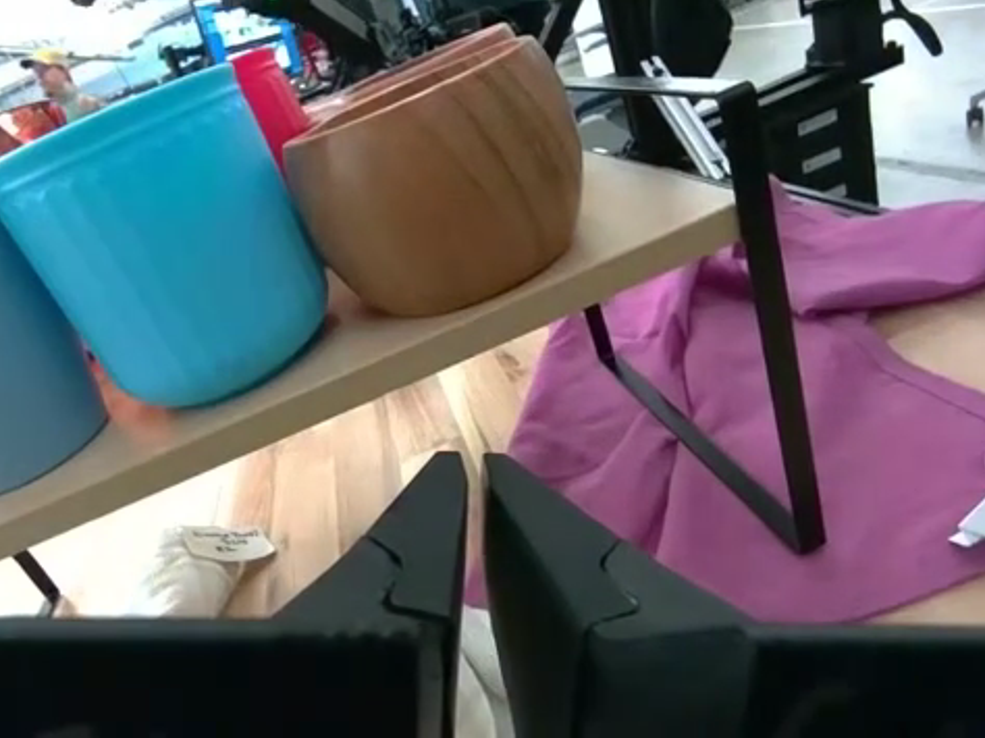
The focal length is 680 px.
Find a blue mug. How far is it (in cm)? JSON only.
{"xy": [140, 200], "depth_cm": 18.3}
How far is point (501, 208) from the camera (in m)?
0.192
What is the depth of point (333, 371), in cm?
20.7
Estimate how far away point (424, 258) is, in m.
0.198
